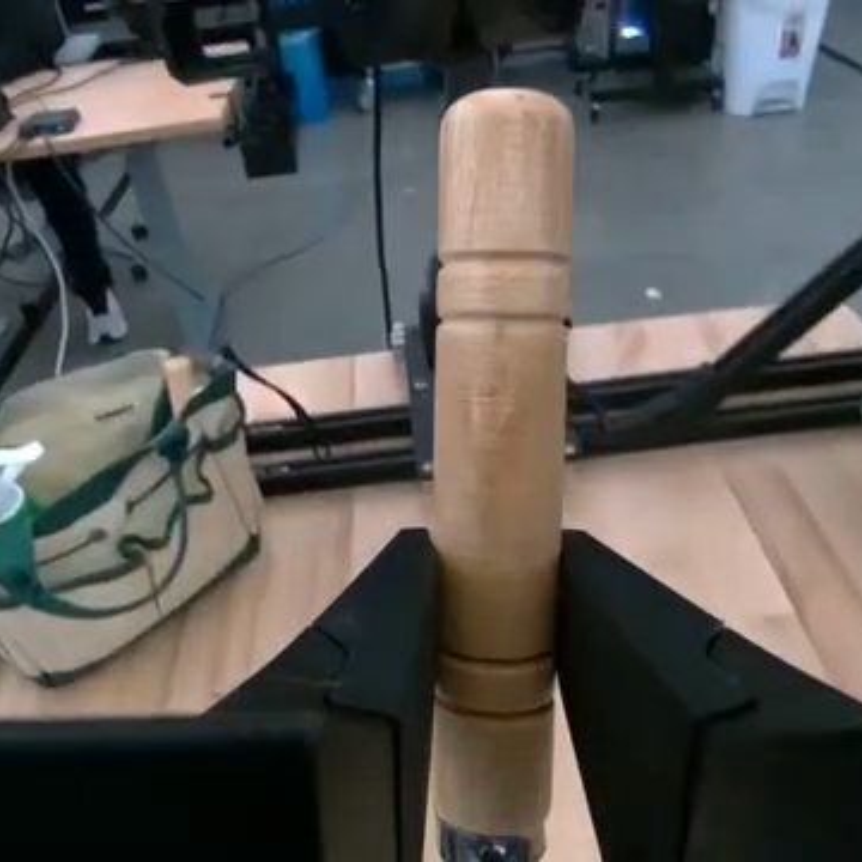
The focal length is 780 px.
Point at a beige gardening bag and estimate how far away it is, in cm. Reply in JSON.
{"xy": [140, 482], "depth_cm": 45.3}
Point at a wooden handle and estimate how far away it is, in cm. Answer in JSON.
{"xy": [506, 130], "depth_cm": 8.8}
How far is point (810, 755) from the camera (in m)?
0.044
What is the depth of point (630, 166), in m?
3.208
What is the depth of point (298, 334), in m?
2.481
